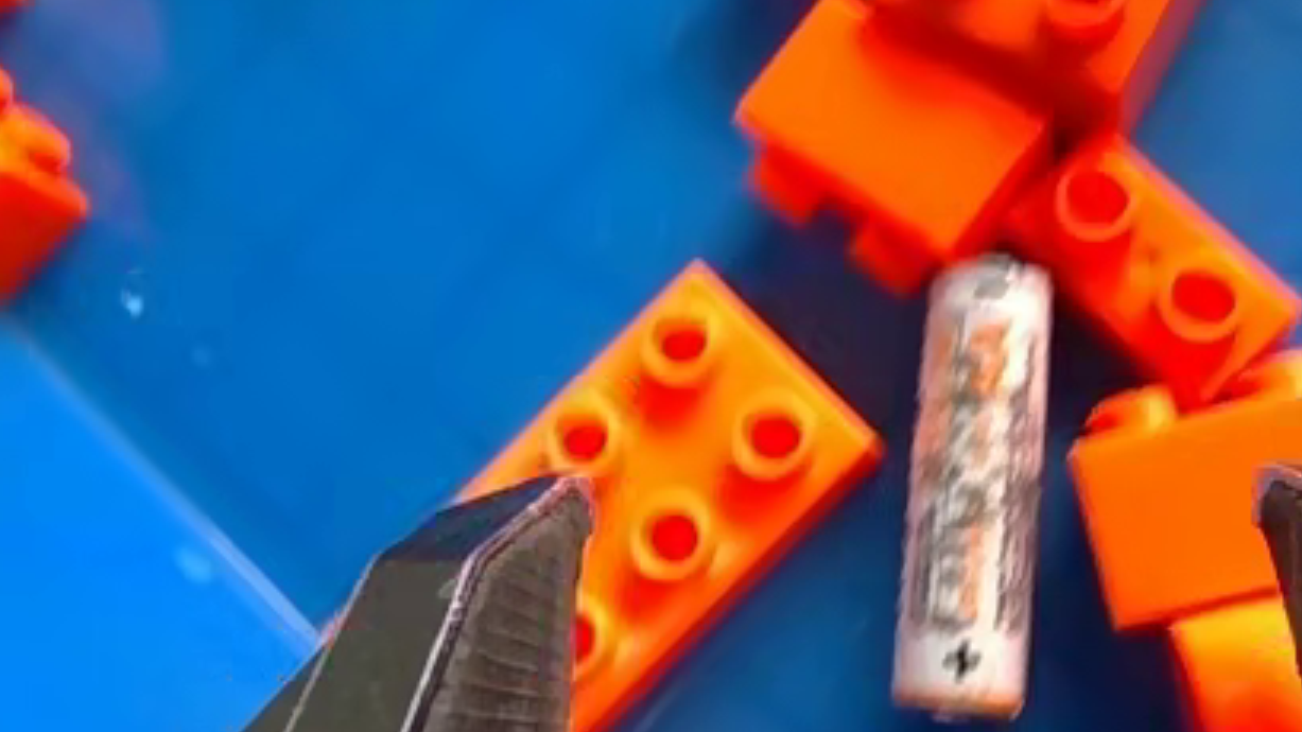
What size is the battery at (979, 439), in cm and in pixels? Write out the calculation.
True span ≈ 4.7 cm
Edge pixels: (956, 718), (995, 255)
Apparent span = sqrt((995 - 956)^2 + (718 - 255)^2) = 465 px
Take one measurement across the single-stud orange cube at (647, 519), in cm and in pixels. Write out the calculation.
True span ≈ 2.9 cm
Edge pixels: (541, 413), (730, 602)
Apparent span = sqrt((730 - 541)^2 + (602 - 413)^2) = 267 px
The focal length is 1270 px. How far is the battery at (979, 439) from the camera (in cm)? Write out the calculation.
Distance = focal length * true span / apparent span = 1270 * 4.7 / 465 = 12.8 cm
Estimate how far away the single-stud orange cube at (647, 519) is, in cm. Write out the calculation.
Distance = focal length * true span / apparent span = 1270 * 2.9 / 267 = 13.8 cm
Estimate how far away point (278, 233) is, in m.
0.16
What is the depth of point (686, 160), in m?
0.15
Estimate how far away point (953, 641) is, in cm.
12.0
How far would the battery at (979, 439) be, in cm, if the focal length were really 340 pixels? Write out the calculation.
Distance = focal length * true span / apparent span = 340 * 4.7 / 465 = 3.4 cm
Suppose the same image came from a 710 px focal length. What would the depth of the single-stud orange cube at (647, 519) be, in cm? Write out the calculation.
Distance = focal length * true span / apparent span = 710 * 2.9 / 267 = 7.7 cm
